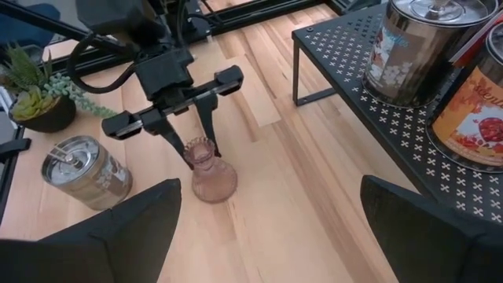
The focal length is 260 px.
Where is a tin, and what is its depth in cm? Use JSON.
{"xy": [81, 168], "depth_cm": 32.2}
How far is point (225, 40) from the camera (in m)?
0.598
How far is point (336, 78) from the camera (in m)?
0.294
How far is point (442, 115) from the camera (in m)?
0.213
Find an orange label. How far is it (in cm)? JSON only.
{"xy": [468, 122], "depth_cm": 19.0}
